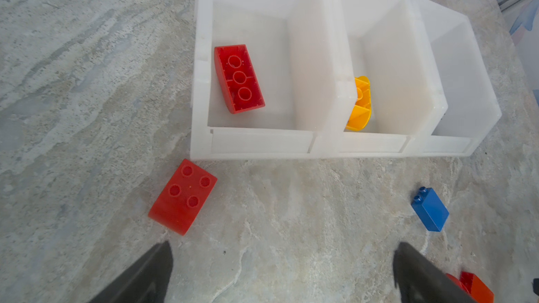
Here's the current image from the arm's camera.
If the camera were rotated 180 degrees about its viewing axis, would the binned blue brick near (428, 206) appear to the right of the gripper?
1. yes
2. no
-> 2. no
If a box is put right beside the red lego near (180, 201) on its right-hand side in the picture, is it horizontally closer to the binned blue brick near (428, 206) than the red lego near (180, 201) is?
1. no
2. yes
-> 2. yes
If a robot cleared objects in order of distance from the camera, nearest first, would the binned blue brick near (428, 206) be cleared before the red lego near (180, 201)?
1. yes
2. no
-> 2. no
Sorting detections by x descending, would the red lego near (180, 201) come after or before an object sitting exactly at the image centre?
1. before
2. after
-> 2. after
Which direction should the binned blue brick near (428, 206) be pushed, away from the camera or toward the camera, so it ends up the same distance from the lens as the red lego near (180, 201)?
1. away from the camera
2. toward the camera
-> 2. toward the camera
